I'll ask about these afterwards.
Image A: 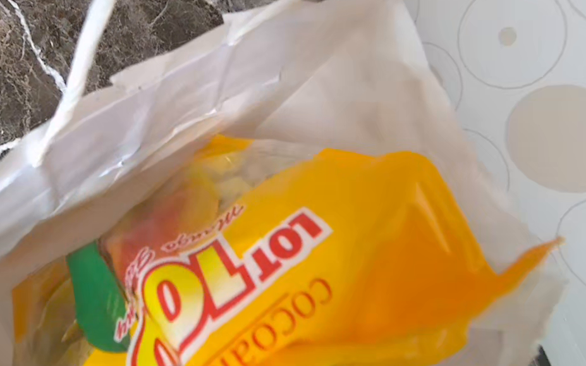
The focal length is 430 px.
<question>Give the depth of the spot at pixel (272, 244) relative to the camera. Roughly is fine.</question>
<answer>Approx. 10 cm.</answer>
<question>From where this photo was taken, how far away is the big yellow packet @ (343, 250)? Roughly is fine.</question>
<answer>Approx. 10 cm.</answer>
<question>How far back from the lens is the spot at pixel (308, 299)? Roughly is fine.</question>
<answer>Approx. 9 cm.</answer>
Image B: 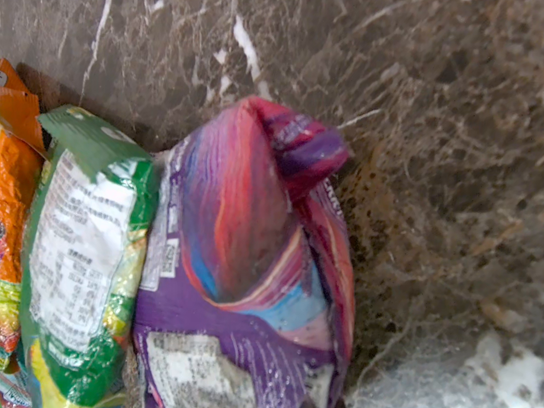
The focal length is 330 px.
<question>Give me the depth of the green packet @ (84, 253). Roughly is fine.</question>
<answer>Approx. 13 cm.</answer>
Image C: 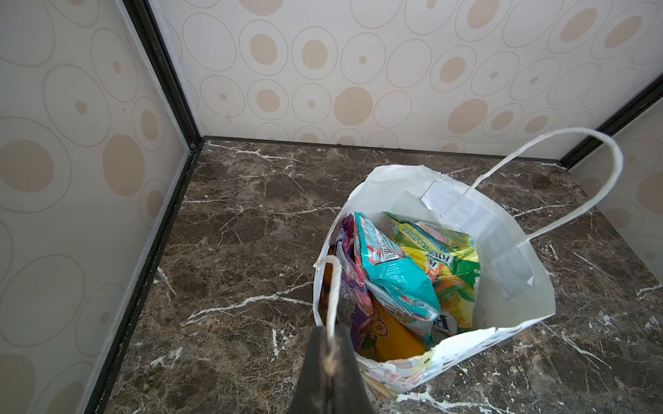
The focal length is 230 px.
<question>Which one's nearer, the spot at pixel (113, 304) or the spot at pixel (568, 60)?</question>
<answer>The spot at pixel (113, 304).</answer>
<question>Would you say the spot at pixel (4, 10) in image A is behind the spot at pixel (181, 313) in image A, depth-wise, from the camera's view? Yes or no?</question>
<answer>Yes.</answer>
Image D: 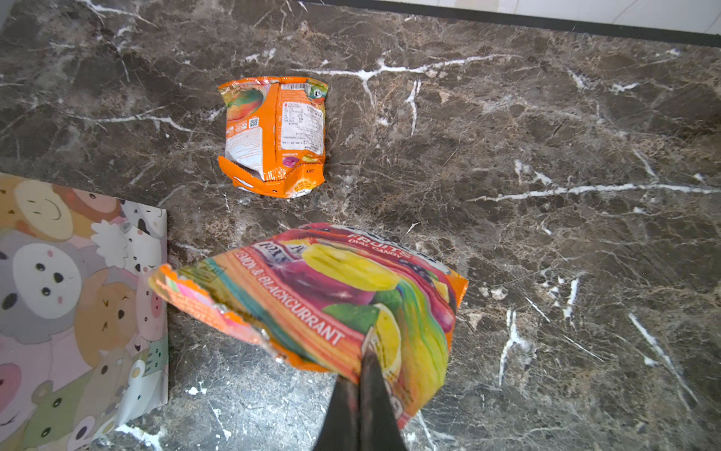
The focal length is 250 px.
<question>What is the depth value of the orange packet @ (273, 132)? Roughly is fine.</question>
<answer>Approx. 28 cm.</answer>
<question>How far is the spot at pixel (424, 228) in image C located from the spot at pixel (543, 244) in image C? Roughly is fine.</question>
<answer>Approx. 49 cm.</answer>
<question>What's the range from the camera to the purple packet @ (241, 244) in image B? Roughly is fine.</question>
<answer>Approx. 9 cm.</answer>
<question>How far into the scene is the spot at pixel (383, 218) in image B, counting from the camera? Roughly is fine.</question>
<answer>Approx. 11 cm.</answer>
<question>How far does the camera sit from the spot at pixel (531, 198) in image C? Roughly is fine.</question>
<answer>Approx. 65 cm.</answer>
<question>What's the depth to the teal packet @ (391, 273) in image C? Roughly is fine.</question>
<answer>Approx. 24 cm.</answer>
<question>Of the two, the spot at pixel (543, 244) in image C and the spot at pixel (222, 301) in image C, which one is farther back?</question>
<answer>The spot at pixel (543, 244) in image C.</answer>
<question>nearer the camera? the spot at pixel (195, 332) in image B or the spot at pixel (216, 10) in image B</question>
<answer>The spot at pixel (195, 332) in image B.</answer>
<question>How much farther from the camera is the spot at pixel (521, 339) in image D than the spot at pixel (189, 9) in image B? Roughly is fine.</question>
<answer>9 cm.</answer>
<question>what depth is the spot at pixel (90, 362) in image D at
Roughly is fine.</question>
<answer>Approx. 20 cm.</answer>
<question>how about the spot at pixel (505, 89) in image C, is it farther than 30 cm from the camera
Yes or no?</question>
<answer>Yes.</answer>
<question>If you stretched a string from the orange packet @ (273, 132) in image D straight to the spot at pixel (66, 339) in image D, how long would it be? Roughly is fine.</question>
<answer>Approx. 23 cm.</answer>
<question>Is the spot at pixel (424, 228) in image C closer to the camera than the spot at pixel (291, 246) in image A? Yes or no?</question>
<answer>No.</answer>
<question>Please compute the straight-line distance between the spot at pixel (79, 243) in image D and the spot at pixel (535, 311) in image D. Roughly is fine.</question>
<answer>Approx. 42 cm.</answer>
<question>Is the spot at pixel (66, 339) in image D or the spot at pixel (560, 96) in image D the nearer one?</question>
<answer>The spot at pixel (66, 339) in image D.</answer>
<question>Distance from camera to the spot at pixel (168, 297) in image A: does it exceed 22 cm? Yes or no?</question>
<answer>No.</answer>
